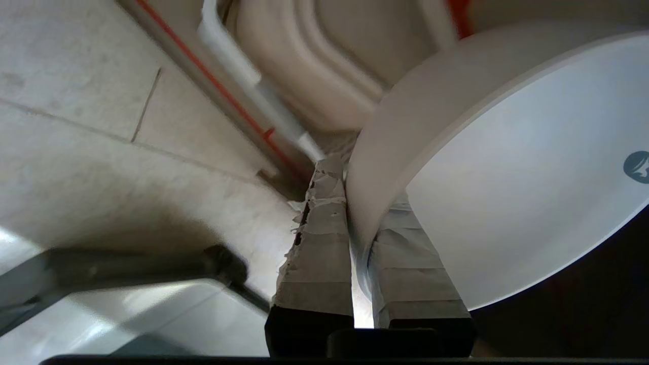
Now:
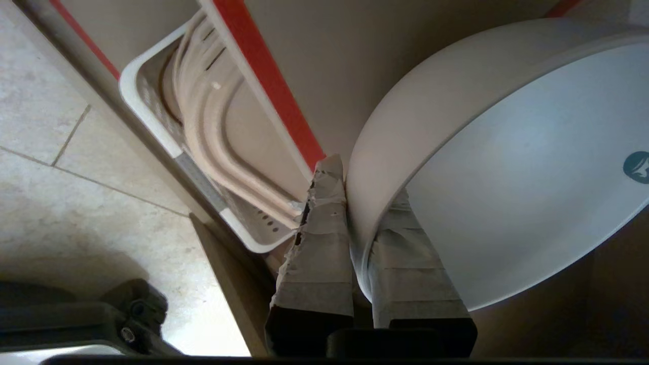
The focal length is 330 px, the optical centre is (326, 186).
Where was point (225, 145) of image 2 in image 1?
[320, 28]
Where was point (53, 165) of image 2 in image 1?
[133, 141]
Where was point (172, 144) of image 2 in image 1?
[252, 71]
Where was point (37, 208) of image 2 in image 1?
[125, 183]
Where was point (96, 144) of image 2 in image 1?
[166, 117]
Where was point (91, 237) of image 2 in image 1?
[171, 208]
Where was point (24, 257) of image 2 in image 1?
[120, 230]
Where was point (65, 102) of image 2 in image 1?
[135, 80]
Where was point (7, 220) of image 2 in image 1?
[103, 196]
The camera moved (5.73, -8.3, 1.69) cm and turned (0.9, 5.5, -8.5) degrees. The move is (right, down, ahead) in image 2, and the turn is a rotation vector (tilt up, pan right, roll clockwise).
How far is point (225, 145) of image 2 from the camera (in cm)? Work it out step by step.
Match in image 1: (320, 28)
Lens distortion: small
Corrected for the turn = (320, 28) rotated by (-0.9, -5.5, 8.5) degrees = (311, 32)
Shift in y = 32 - 145 = -113 px
Pixels from centre = 32 - 186 = -154 px
Depth = (focal length × move down - pixels from centre × move ahead) / shift = (330 × (-8.3) - (-154) × 1.69) / (-113) = (-2739 - (-260.26)) / (-113) = -2478.74 / (-113) = 21.9 cm
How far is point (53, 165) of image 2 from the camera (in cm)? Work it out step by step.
Match in image 1: (133, 141)
Lens distortion: small
Corrected for the turn = (133, 141) rotated by (-0.9, -5.5, 8.5) degrees = (98, 111)
Shift in y = 111 - 165 = -54 px
Pixels from centre = 111 - 186 = -75 px
Depth = (focal length × move down - pixels from centre × move ahead) / shift = (330 × (-8.3) - (-75) × 1.69) / (-54) = (-2739 - (-126.75)) / (-54) = -2612.25 / (-54) = 48.4 cm
